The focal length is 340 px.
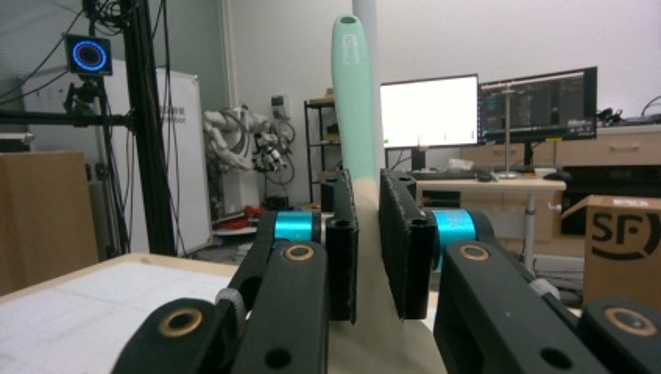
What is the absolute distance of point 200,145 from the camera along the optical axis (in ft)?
7.939

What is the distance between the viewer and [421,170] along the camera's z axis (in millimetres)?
1835

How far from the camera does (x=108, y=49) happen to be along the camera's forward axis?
1.145m

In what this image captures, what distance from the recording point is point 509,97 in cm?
162.8

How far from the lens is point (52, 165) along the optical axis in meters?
1.621

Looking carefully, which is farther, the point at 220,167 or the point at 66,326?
the point at 220,167

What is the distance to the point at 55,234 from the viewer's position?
1625 millimetres

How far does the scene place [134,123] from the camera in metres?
1.361

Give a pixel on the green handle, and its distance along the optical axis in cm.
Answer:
[354, 100], 12.9 cm

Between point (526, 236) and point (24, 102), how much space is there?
111.67 inches

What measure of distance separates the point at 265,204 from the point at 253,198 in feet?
0.593

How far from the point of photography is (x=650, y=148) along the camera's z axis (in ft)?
6.554

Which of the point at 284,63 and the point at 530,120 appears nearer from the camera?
the point at 530,120

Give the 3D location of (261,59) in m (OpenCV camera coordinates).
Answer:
(-0.702, -1.284, 3.436)

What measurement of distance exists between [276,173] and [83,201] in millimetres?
1941

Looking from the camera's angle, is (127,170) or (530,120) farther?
(530,120)

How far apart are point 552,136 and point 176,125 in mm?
2155

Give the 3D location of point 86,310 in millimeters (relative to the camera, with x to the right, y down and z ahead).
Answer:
(-341, 175, 471)
